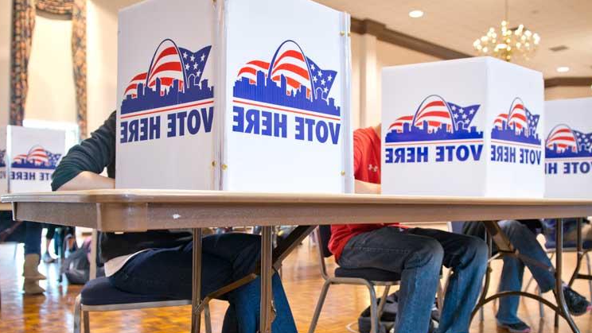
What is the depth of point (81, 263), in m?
3.688
